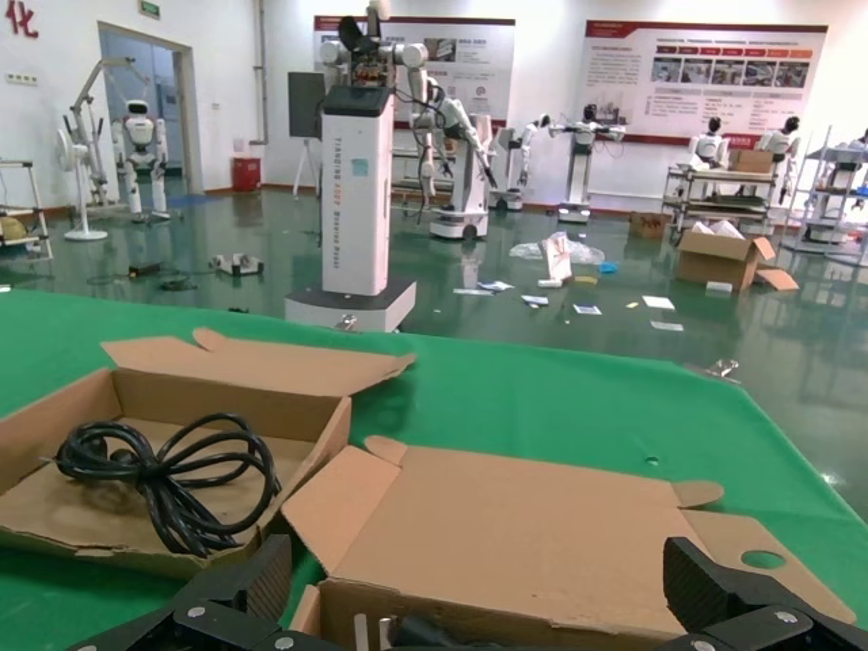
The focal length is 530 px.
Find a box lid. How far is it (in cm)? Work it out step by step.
Location: (242, 362)
Endpoints: (108, 343), (386, 378)
Size in pixels = √((386 - 108)² + (378 - 343)²) = 280 px
Actual size ≈ 30.7 cm
Depth = focal length × actual size / size in pixels = 530 × 30.7 / 280 = 58.1 cm
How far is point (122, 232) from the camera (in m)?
5.151
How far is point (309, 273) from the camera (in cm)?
419.1
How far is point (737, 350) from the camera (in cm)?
309.5
